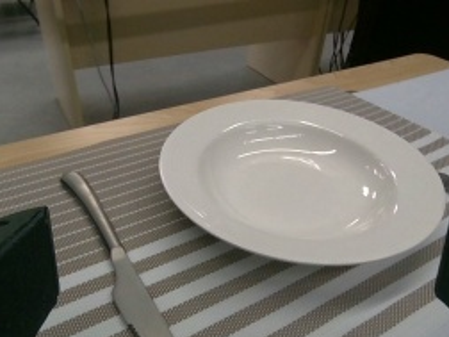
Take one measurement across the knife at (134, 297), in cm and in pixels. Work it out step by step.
Real span ≈ 1.9 cm
Edge pixels: (118, 307), (146, 291)
Apparent span = √((146 - 118)² + (307 - 291)²) = 32 px
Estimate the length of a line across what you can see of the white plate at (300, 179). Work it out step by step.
Real span ≈ 20.6 cm
Edge pixels: (162, 147), (440, 217)
Apparent span = √((440 - 162)² + (217 - 147)²) = 287 px
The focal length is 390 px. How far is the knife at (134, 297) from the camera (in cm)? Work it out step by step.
Depth = focal length × real span / apparent span = 390 × 1.9 / 32 = 23.2 cm
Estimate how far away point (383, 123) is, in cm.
42.8
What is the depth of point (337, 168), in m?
0.343
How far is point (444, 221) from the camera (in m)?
0.306
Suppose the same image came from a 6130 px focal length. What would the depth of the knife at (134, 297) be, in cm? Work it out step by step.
Depth = focal length × real span / apparent span = 6130 × 1.9 / 32 = 364.0 cm
